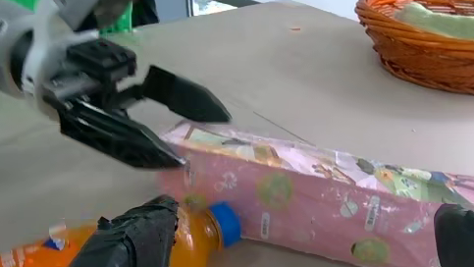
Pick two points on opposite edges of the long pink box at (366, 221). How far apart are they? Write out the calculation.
Real size ≈ 6.6 cm
Endpoints: (359, 265), (378, 162)
Apparent size = √((378 − 359)² + (265 − 162)²) = 105 px
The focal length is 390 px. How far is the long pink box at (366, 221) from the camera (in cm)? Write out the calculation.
Distance from the camera = focal length × real size / apparent size = 390 × 6.6 / 105 = 24.5 cm
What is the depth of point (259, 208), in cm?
24.8
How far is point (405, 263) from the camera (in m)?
0.235
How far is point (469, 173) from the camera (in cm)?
33.8
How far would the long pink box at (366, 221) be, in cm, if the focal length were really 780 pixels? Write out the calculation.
Distance from the camera = focal length × real size / apparent size = 780 × 6.6 / 105 = 49.0 cm
